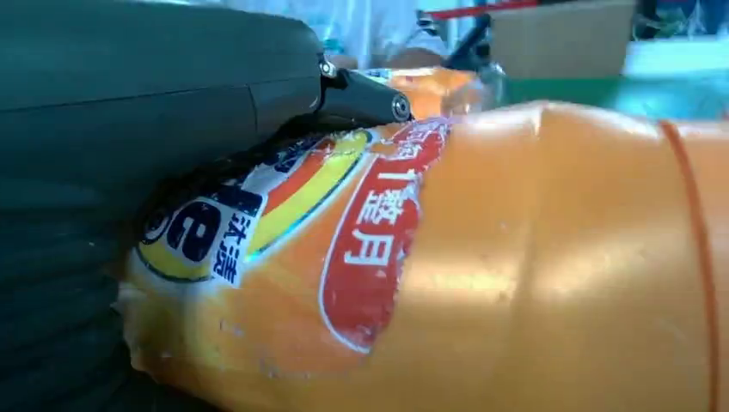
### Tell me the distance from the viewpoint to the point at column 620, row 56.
The point at column 620, row 56 lies at roughly 0.576 m from the camera.

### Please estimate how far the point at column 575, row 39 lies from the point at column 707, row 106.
The straight-line distance between the point at column 575, row 39 and the point at column 707, row 106 is 0.233 m.

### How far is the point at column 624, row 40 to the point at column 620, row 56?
The point at column 624, row 40 and the point at column 620, row 56 are 0.022 m apart.

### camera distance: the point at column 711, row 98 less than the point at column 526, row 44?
yes

